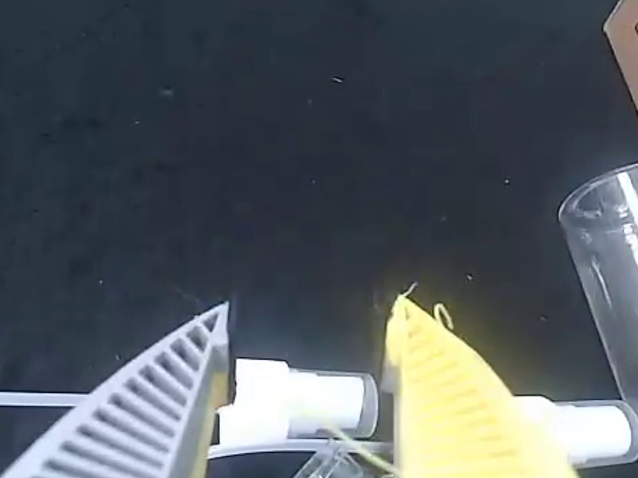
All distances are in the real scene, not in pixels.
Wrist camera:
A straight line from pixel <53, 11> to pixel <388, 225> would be 22.0 centimetres long.
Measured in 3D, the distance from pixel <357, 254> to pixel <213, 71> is 13.1 centimetres.
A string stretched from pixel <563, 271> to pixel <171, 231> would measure 17.6 centimetres.
